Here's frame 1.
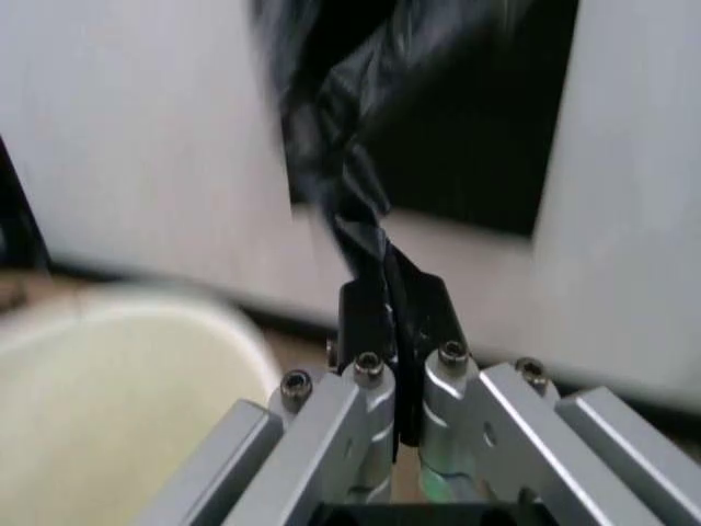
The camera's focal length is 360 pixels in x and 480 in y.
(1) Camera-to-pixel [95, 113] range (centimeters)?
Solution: About 55.4 centimetres.
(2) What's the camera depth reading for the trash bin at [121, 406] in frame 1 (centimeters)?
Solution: About 27.6 centimetres.
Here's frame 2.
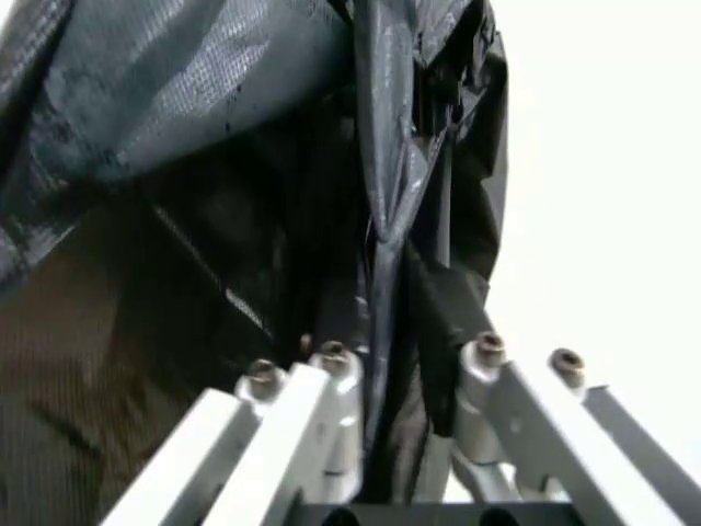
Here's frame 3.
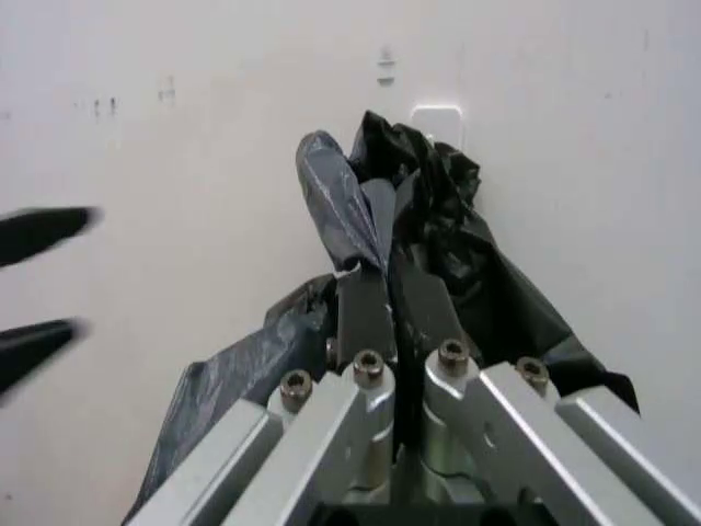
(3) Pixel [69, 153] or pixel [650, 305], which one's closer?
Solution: Pixel [650, 305].
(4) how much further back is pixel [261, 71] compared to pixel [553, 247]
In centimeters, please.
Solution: About 8.3 centimetres.
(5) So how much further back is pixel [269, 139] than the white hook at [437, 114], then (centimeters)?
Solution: About 6.3 centimetres.
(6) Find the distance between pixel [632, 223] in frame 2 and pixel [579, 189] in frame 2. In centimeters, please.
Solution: About 4.7 centimetres.
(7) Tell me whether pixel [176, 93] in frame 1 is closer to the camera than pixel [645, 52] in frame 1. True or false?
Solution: False.
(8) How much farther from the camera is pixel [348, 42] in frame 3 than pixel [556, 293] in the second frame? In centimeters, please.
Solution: 6.7 centimetres.
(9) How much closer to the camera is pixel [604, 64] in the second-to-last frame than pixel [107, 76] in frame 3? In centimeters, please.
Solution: 20.1 centimetres.
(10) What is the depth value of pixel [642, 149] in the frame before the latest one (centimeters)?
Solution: About 27.0 centimetres.
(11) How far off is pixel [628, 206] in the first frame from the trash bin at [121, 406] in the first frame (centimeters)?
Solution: About 50.0 centimetres.
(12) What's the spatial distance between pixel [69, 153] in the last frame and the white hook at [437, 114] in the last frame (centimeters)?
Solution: About 50.6 centimetres.
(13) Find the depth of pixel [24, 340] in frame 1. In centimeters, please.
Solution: About 24.2 centimetres.
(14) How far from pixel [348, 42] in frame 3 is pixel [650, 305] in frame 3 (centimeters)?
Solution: About 32.0 centimetres.
